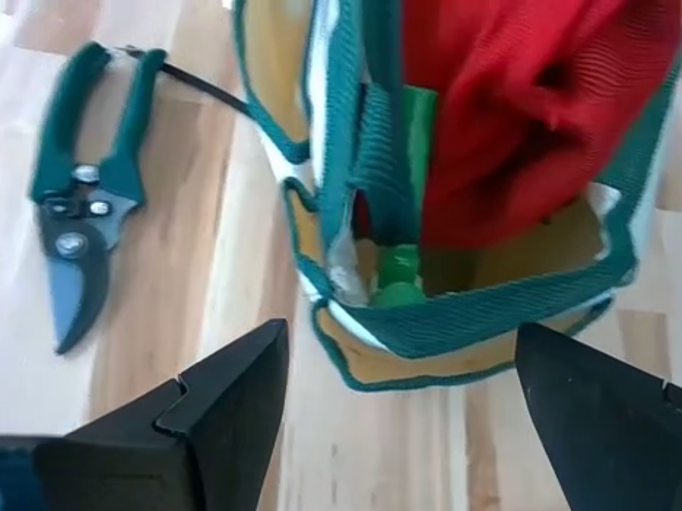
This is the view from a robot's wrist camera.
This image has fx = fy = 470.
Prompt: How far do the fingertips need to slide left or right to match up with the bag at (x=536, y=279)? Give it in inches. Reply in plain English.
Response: Taken left-right from the claw, the bag at (x=536, y=279) is located 1.3 inches right.

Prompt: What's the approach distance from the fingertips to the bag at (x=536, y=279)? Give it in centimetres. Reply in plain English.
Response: The fingertips would draw level with the bag at (x=536, y=279) after a forward move of 0.9 centimetres.

